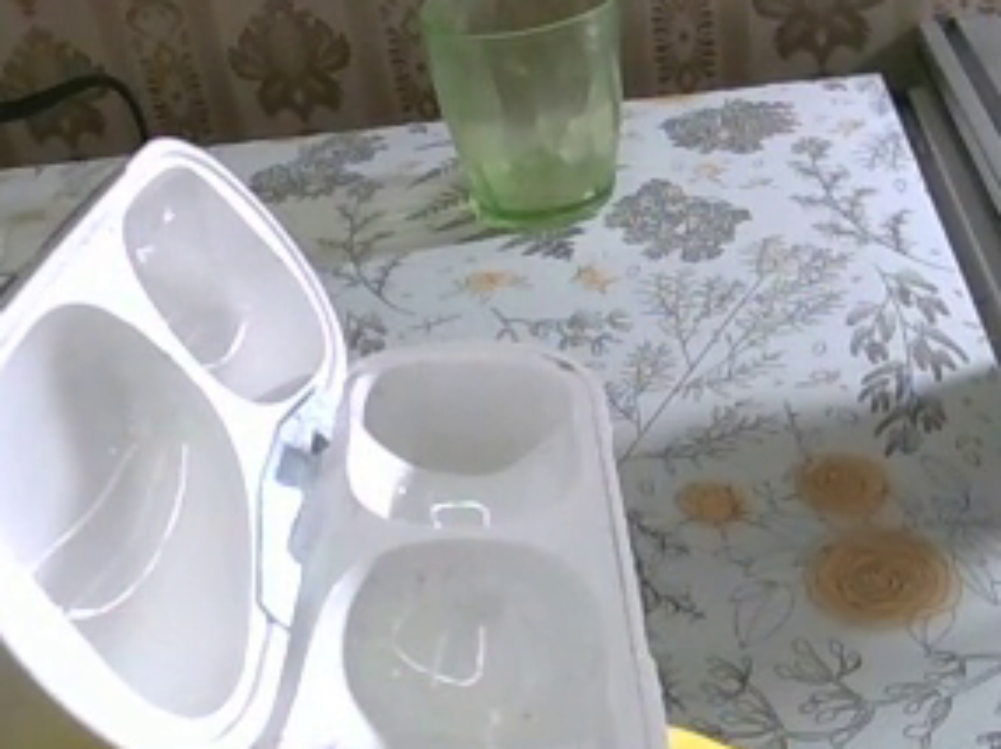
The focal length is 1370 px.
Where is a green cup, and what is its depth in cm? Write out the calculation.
Pixel: (523, 40)
Endpoints: (441, 99), (620, 93)
Span in pixels = sqrt((620 - 441)^2 + (99 - 93)^2) = 179 px
Real span ≈ 7.2 cm
Distance from the camera = focal length * real span / span in pixels = 1370 * 7.2 / 179 = 55.1 cm
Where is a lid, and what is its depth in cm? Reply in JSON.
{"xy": [57, 572], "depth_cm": 6.1}
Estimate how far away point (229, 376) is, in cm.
8.9
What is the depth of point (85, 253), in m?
0.078
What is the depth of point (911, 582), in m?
0.367
